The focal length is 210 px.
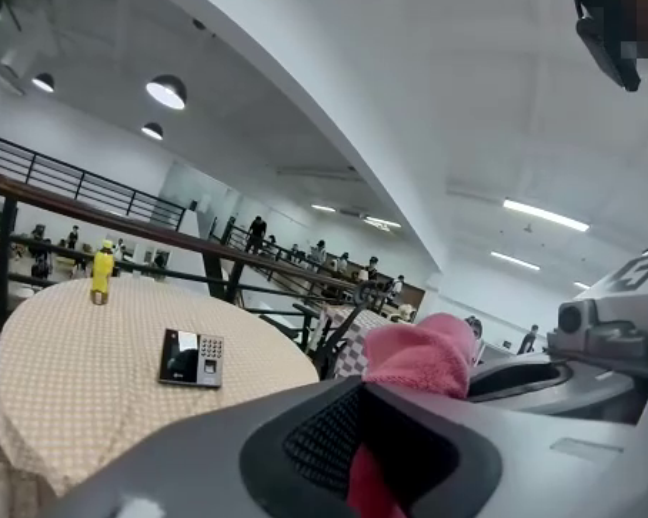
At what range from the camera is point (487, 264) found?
541.0 cm

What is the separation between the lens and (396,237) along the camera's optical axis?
6.711 m

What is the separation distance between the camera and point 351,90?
1.703 meters

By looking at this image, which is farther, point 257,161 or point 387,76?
point 257,161

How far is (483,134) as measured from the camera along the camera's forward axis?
246.0 centimetres

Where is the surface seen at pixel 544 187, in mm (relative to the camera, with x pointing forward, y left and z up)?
(2471, -3693, 1340)

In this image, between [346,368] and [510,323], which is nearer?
[346,368]

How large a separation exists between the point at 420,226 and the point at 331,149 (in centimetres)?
282.0

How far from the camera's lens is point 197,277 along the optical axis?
4.440 feet

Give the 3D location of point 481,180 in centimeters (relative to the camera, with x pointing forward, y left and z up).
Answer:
(338.4, -297.6, 159.8)

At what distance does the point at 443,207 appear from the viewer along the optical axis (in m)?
4.553

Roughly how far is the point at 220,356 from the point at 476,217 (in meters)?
5.871

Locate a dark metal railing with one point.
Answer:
(33, 183)

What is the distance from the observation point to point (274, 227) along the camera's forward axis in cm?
736.0

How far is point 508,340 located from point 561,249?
113.91 inches

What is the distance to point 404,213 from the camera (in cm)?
297.9

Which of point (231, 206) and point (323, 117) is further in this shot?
point (231, 206)

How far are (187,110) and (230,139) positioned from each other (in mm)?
1482
